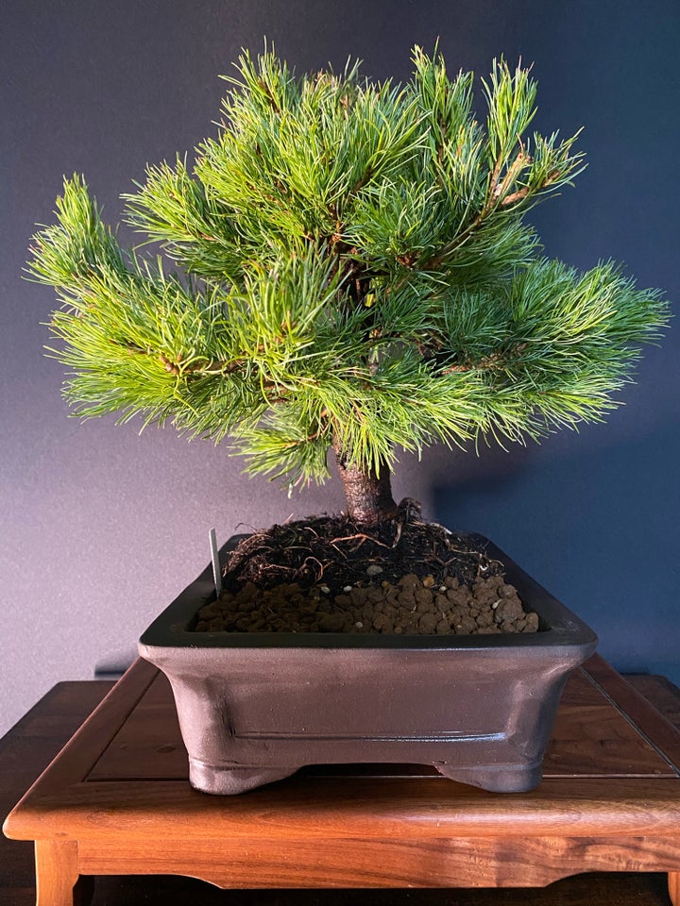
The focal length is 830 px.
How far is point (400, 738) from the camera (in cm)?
59.7
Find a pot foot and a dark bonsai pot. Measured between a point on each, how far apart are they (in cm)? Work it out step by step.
Pot foot: pixel (233, 777), depth ≈ 60.4 cm
Dark bonsai pot: pixel (365, 695), depth ≈ 58.4 cm
Gap in the image plane ≈ 11.6 cm
Depth gap = 60.4 - 58.4 = 2.0 cm
Total distance = √(gap in the image plane² + depth gap²) = √(11.6² + 2.0²) = 11.8 cm
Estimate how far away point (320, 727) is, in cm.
59.3
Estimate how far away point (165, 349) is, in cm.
50.9
